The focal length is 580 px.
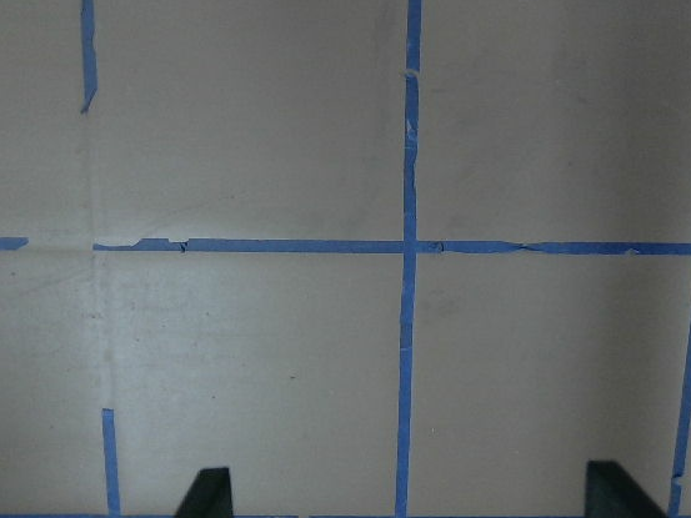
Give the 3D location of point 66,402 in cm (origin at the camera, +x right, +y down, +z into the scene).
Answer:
(-23.1, 12.0, 48.7)

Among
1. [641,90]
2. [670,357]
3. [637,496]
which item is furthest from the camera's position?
[670,357]

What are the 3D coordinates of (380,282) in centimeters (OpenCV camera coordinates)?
(2.8, 1.9, 46.8)

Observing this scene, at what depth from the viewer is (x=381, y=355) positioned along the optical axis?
1.566 feet

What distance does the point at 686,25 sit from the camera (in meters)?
0.434

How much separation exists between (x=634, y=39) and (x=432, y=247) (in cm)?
21.8

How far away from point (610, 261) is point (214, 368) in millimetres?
334

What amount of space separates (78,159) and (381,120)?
0.236 meters

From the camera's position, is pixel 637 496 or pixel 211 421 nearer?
pixel 637 496

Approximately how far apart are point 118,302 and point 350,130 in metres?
0.232

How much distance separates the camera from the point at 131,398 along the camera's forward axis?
0.486 meters

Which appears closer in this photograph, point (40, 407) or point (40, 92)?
point (40, 92)

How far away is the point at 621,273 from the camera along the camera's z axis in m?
0.464

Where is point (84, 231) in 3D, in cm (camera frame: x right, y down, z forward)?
(-20.6, -2.2, 46.5)

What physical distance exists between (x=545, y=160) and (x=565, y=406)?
206 mm

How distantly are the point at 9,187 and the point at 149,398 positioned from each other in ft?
0.656

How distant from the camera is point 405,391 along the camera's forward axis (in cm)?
48.2

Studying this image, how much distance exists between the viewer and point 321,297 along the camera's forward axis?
0.471 m

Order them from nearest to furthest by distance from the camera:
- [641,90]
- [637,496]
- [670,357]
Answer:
[637,496] → [641,90] → [670,357]

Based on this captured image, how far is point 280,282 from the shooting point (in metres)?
0.469

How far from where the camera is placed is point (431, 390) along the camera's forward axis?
0.482 metres

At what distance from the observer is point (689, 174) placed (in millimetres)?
451
